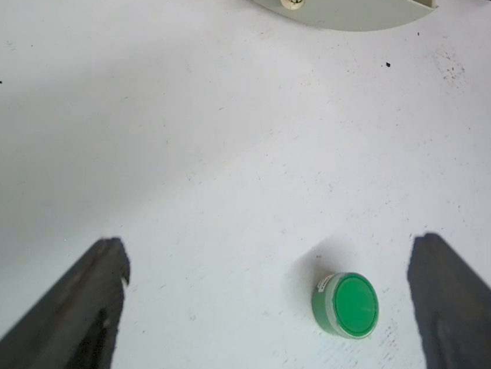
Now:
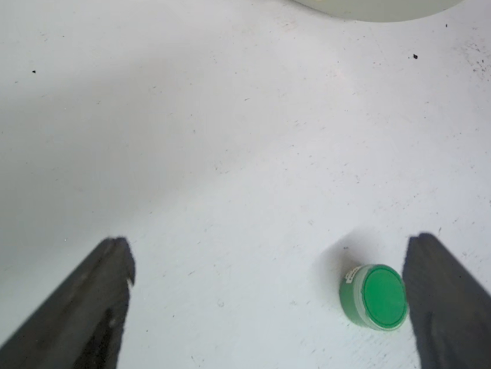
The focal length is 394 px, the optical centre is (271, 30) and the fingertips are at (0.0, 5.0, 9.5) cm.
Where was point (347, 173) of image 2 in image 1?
[320, 181]
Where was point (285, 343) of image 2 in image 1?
[257, 354]
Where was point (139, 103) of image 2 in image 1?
[111, 112]
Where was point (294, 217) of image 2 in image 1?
[267, 227]
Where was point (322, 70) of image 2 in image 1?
[297, 78]
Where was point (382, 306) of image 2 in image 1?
[352, 314]
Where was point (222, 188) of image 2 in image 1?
[195, 198]
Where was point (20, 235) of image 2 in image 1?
out of view
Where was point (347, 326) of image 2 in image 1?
[319, 334]
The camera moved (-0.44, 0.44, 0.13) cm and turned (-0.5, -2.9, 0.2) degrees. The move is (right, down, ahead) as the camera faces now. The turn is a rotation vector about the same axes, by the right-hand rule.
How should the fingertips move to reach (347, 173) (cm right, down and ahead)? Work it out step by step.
Match in image 1: (320, 181)
Lens distortion: small
With the camera's turn undone = (320, 181) rotated by (0.5, 2.9, -0.2) degrees = (341, 178)
Shift in x = 341 - 347 = -6 px, too small to triangulate
Depth by eye ≈ 31.3 cm
Right of the camera ≈ 6.0 cm
Down from the camera ≈ 10.6 cm
Offset = (right, down, depth) - fingertips = (6.0, 10.6, 31.3) - (0.0, 5.0, 9.5) = (6.0, 5.6, 21.8) cm
Would the fingertips close on that exact spot? no
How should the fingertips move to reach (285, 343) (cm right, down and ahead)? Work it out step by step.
Match in image 1: (257, 354)
Lens distortion: small
With the camera's turn undone = (257, 354) rotated by (0.5, 2.9, -0.2) degrees = (278, 348)
Shift in x = 278 - 285 = -7 px, too small to triangulate
Depth by eye ≈ 24.8 cm
Right of the camera ≈ 0.9 cm
Down from the camera ≈ 18.5 cm
Offset = (right, down, depth) - fingertips = (0.9, 18.5, 24.8) - (0.0, 5.0, 9.5) = (0.9, 13.5, 15.3) cm
Would the fingertips close on that exact spot? no
